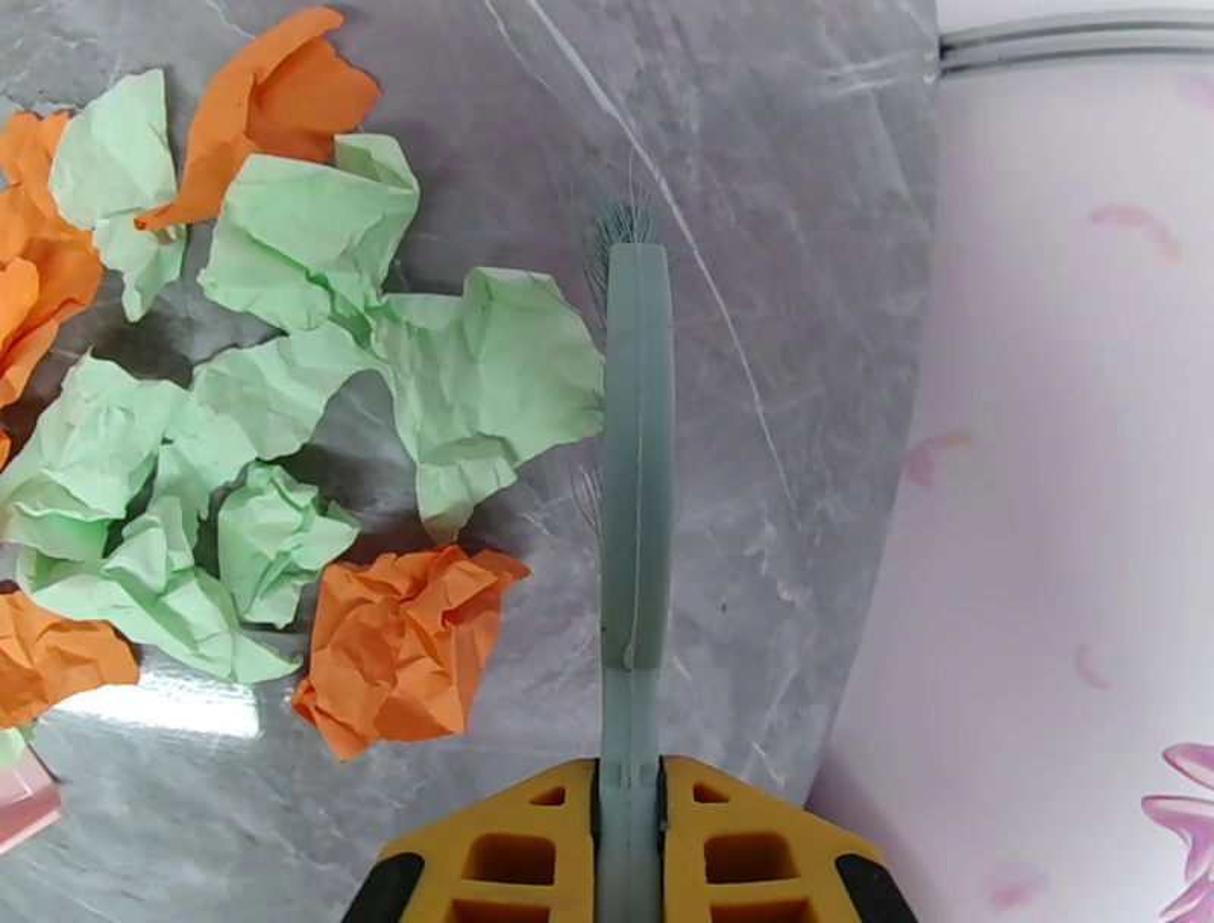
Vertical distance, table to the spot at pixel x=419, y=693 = 3.0 cm
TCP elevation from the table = 14.3 cm
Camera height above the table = 20.8 cm
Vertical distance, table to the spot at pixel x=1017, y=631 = 8.4 cm
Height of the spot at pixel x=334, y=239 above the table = 2.4 cm
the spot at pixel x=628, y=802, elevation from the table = 15.6 cm
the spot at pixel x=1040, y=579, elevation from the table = 9.1 cm
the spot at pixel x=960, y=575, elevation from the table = 2.8 cm
